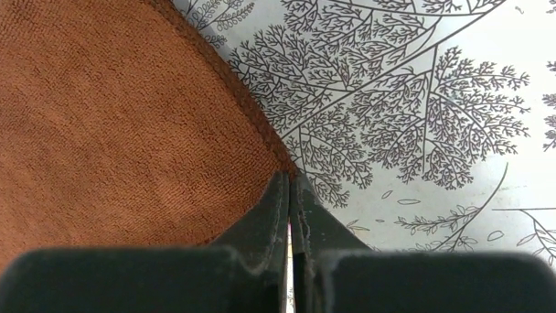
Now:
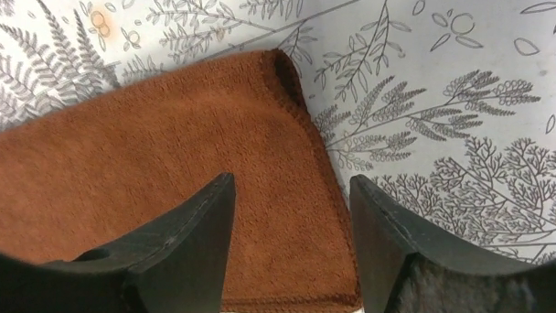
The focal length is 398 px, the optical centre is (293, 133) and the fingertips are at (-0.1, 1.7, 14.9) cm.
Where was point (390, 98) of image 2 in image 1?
out of view
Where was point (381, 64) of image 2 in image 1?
out of view
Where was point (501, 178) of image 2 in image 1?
out of view
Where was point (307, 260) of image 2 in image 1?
[228, 174]
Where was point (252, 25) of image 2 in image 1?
out of view
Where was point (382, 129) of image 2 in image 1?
out of view
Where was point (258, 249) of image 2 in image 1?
[172, 182]
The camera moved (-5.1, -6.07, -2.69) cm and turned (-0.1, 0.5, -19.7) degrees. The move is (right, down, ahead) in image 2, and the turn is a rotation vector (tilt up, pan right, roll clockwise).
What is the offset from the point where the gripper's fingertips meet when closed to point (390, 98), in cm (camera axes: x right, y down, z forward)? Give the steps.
Same point in image 1: out of view, so can't triangulate
Estimated depth: about 17.1 cm
Right of the camera = (x - centre x) * depth / focal length = (390 - 293) * 17.1 / 398 = 4.2 cm
Down from the camera = (y - centre y) * depth / focal length = (98 - 133) * 17.1 / 398 = -1.5 cm
From the fingertips = (right, down, depth) - fingertips = (4.2, -1.5, 17.1) - (-0.1, 1.7, 14.9) = (4.3, -3.2, 2.2) cm
Is that point where the fingertips would close? no
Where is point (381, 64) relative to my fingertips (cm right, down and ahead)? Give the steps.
Same point in image 1: out of view, so can't triangulate
Estimated depth: about 16.8 cm
Right of the camera = (x - centre x) * depth / focal length = (381 - 293) * 16.8 / 398 = 3.7 cm
Down from the camera = (y - centre y) * depth / focal length = (64 - 133) * 16.8 / 398 = -2.9 cm
From the fingertips = (right, down, depth) - fingertips = (3.7, -2.9, 16.8) - (-0.1, 1.7, 14.9) = (3.8, -4.6, 1.9) cm
Is that point where the fingertips would close? no
